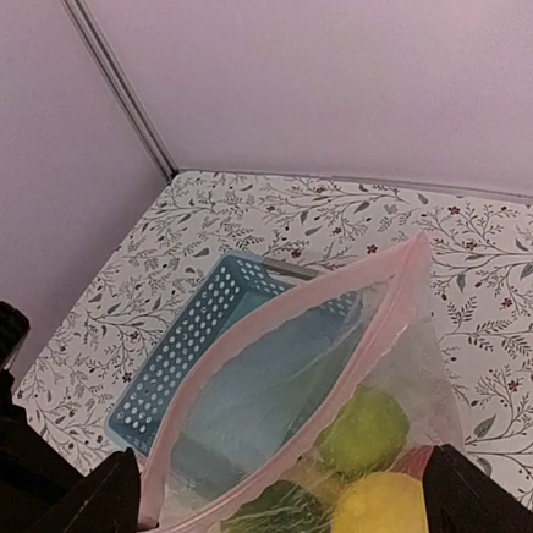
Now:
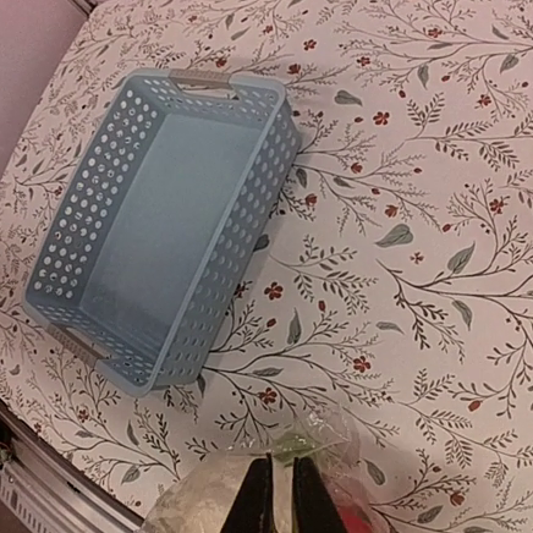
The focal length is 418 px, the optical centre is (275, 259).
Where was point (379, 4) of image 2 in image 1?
[428, 218]
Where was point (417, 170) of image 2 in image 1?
[453, 359]
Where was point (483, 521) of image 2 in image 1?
out of view
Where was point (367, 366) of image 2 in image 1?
hidden
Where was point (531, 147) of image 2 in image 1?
out of view
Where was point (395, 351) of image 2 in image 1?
hidden
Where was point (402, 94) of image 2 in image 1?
[444, 297]
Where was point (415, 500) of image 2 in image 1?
out of view
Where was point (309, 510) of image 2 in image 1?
on the gripper
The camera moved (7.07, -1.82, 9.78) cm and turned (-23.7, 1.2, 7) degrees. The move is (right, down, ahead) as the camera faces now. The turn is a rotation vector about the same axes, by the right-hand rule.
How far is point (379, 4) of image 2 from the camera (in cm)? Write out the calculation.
Same point in image 1: (428, 218)
Lens distortion: too large to triangulate
Depth ≈ 43.2 cm
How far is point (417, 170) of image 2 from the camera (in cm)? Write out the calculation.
Same point in image 1: (453, 359)
Lens distortion: too large to triangulate
Depth ≈ 36.5 cm
